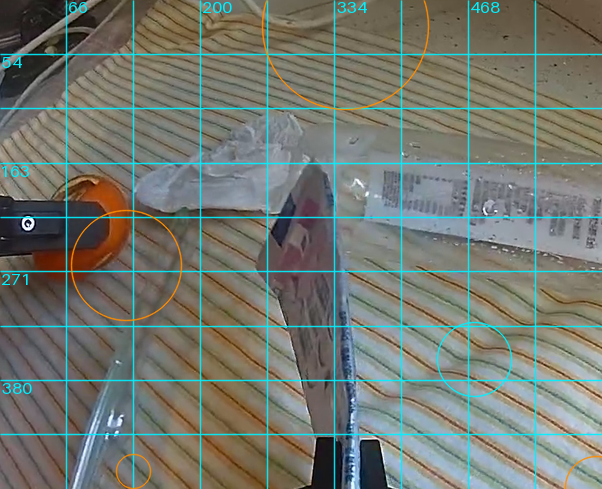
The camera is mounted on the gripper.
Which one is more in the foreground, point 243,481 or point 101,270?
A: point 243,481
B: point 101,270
A
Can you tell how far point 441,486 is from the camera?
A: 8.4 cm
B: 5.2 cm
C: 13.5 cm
C
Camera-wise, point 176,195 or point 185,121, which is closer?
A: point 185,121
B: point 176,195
B
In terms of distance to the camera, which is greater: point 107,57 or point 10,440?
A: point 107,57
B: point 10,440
A
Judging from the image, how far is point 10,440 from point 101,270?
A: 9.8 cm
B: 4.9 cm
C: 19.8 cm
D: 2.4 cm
A
